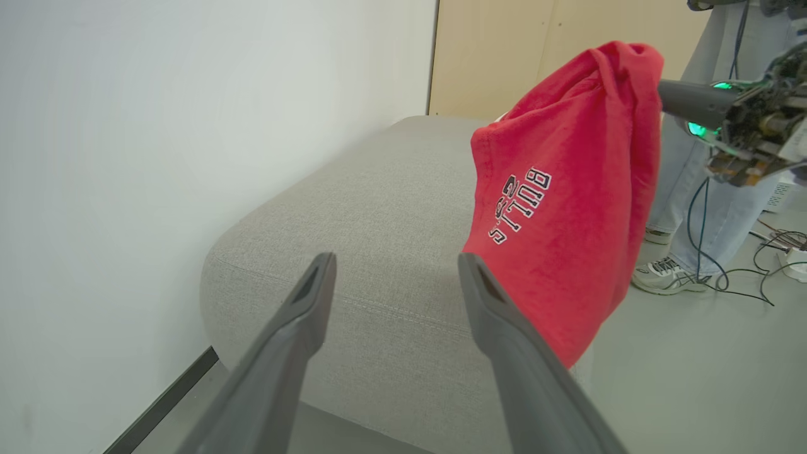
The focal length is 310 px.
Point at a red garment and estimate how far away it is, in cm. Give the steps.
Location: (567, 155)
Opposite edges: (475, 196), (649, 208)
Size in pixels = √((649 − 475)² + (208 − 196)²) = 174 px
Real size ≈ 11.4 cm
Depth = focal length × real size / size in pixels = 310 × 11.4 / 174 = 20.3 cm
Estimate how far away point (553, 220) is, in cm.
18.7
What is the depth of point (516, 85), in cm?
161.3
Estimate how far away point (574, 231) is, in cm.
18.1
